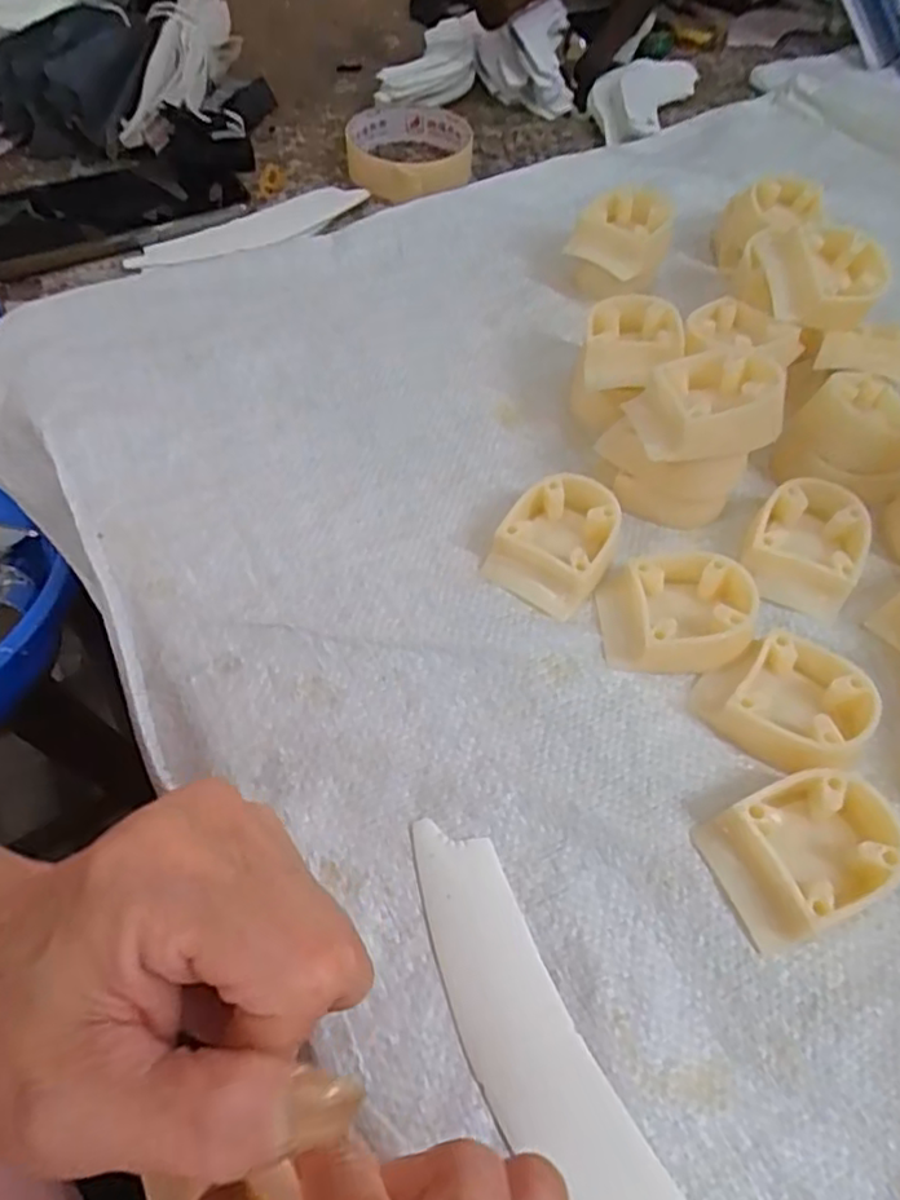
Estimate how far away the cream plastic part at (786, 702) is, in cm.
28.3
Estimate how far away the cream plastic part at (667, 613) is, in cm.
30.3
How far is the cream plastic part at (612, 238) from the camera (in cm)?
42.3
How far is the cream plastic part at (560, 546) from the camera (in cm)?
32.1
